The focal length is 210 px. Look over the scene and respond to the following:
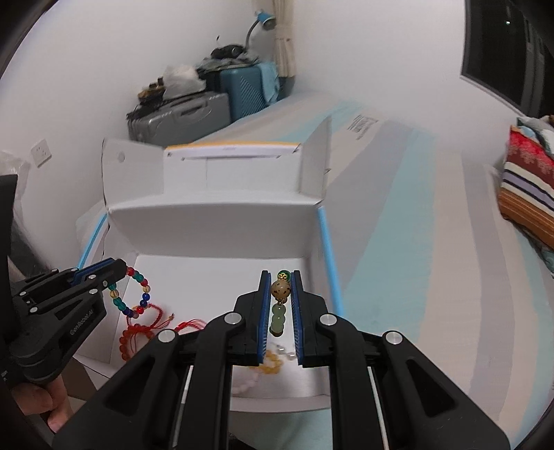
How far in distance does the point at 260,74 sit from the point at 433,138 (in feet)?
3.225

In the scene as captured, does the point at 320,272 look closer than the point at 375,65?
Yes

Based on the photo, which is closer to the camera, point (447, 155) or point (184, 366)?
point (184, 366)

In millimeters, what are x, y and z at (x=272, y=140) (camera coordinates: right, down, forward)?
(-39, -309, 730)

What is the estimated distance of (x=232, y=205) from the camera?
0.270 meters

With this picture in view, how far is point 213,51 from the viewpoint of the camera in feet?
2.675

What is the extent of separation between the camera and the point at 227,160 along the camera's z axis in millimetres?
471

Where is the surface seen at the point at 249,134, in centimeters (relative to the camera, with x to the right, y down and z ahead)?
(-12.7, -34.8, 75.9)

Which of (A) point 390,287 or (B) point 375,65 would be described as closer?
(A) point 390,287

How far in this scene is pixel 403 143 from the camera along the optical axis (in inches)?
30.95

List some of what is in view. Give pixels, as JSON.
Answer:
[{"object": "glassy multicoloured bead bracelet", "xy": [134, 294]}]

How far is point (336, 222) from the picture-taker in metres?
0.430

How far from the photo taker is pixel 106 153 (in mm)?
247

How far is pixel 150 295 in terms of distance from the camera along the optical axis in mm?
292

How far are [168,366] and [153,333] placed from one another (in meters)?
0.278

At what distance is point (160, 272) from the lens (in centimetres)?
32.3

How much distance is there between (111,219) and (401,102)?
1290 mm

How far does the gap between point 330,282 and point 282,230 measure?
12.4 cm
